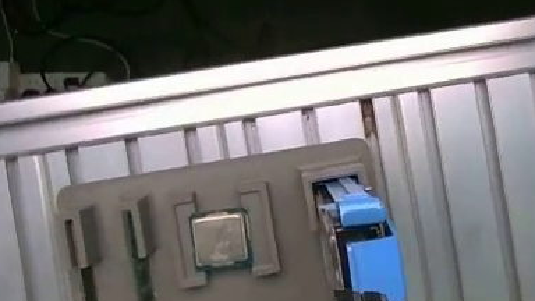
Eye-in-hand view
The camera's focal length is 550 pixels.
### Set the gripper width for the square silver processor chip at <220, 236>: how wide is it?
about 3 centimeters

